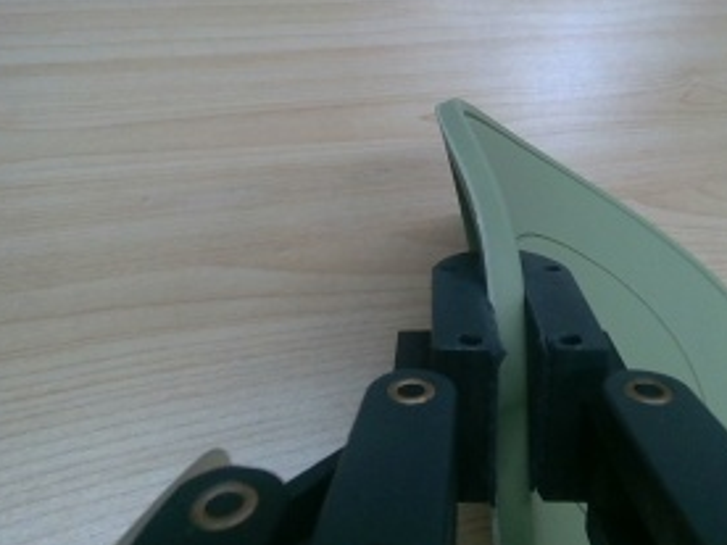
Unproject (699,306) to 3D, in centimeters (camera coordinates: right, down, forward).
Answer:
(9.6, 1.0, 15.3)

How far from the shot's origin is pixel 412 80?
241 mm

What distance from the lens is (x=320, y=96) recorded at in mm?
232

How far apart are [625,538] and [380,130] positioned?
0.599ft

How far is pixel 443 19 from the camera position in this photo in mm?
266

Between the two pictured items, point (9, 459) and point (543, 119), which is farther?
point (543, 119)

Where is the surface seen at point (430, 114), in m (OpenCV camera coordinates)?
(0.028, -0.064, 0.231)

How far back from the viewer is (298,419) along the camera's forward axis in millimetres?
161

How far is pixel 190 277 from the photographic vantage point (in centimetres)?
18.4

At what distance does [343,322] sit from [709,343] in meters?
0.11

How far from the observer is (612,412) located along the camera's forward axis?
2.64 inches

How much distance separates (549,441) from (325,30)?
8.84 inches

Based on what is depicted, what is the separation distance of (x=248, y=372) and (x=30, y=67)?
15.3 centimetres

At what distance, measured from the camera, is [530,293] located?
0.300 feet

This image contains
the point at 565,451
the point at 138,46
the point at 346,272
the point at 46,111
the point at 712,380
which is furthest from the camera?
the point at 138,46

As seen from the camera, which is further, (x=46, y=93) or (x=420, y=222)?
(x=46, y=93)

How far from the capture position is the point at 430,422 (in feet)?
0.22

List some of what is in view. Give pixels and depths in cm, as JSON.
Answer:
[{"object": "plate", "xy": [654, 309], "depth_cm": 15.3}]
